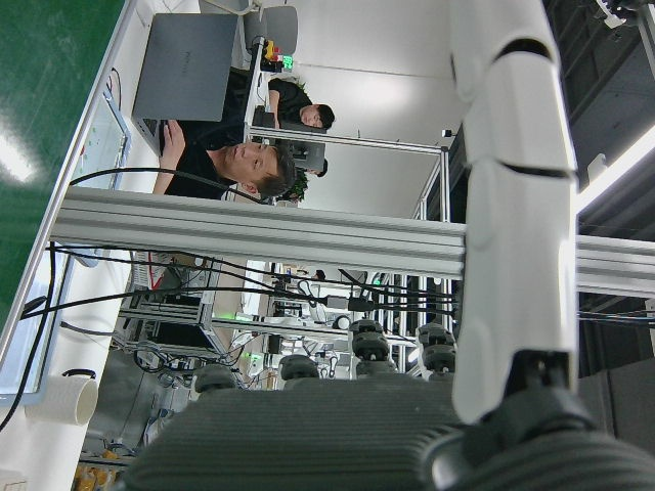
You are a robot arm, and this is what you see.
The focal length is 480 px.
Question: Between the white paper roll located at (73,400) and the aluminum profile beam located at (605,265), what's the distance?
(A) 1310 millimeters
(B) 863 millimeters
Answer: (B) 863 millimeters

